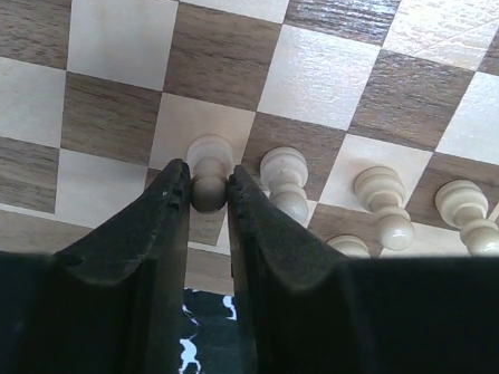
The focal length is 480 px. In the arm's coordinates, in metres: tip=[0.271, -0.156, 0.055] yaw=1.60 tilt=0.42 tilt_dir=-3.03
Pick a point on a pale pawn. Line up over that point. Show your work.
Pale pawn: at (210, 153)
Going straight down, the gripper lands at: (206, 173)
Offset right in the picture ≈ 0.001 m
Offset up in the picture ≈ 0.004 m
Picture right, in the arm's axes = (cos(yaw), sin(yaw)) = (cos(1.60), sin(1.60)) = (-0.029, 1.000)
Picture up, in the arm's axes = (-sin(yaw), cos(yaw)) = (-1.000, -0.029)
Move = offset right × picture right + offset up × picture up = 0.001 × (-0.029, 1.000) + 0.004 × (-1.000, -0.029) = (-0.004, 0.001) m
New position = tip + move = (0.271, -0.156) + (-0.004, 0.001) = (0.267, -0.155) m
Distance to move = √((-0.004)² + 0.001²) = 0.004 m
Lined up before the move (within 0.02 m)? 0.004 < 0.02, so yes
